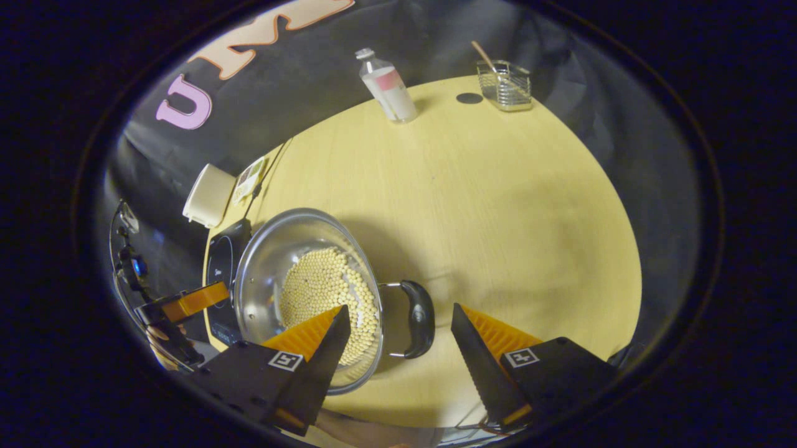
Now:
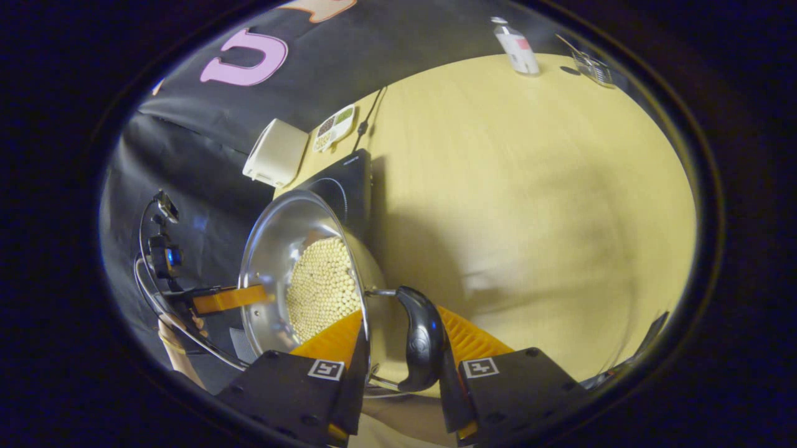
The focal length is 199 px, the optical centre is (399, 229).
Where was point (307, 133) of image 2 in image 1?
[235, 177]
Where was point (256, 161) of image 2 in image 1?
[191, 204]
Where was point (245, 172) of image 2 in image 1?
[184, 212]
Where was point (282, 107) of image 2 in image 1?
[214, 154]
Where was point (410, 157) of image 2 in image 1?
hidden
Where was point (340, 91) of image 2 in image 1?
[255, 143]
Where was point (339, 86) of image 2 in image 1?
[252, 139]
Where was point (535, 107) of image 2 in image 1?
[378, 171]
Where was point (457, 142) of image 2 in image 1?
hidden
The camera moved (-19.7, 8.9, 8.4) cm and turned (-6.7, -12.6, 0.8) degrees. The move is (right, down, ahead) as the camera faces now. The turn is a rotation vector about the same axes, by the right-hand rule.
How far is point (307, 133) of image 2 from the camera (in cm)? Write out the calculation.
Same point in image 1: (235, 177)
Lens distortion: too large to triangulate
Depth ~ 59.6 cm
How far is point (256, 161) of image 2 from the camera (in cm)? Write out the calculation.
Same point in image 1: (191, 204)
Lens distortion: too large to triangulate
Depth ~ 42.0 cm
